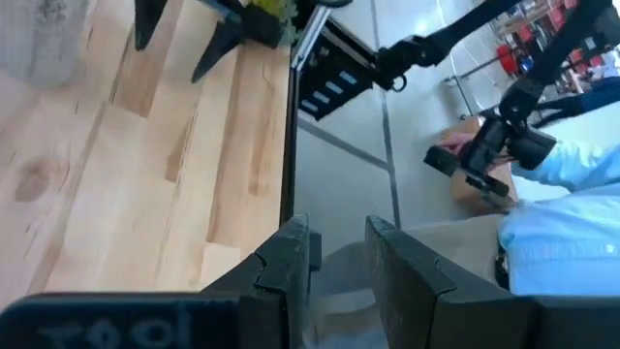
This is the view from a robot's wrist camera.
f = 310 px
The scene depth at the spot at (117, 190) is 29.4 centimetres.
The scene depth at the ribbed vase located at (41, 41) is 26.2 centimetres.
The scene depth at the spot at (34, 133) is 26.4 centimetres.
The scene depth at the spot at (172, 283) is 30.0 centimetres.
The scene depth at the spot at (523, 43) is 362.2 centimetres.
The scene depth at the spot at (95, 131) is 29.6 centimetres.
Of the spot at (328, 166) and the spot at (208, 255), the one nearer the lens is the spot at (208, 255).
The Euclidean distance from the ribbed vase located at (41, 41) to the spot at (172, 283) measures 23.9 centimetres.
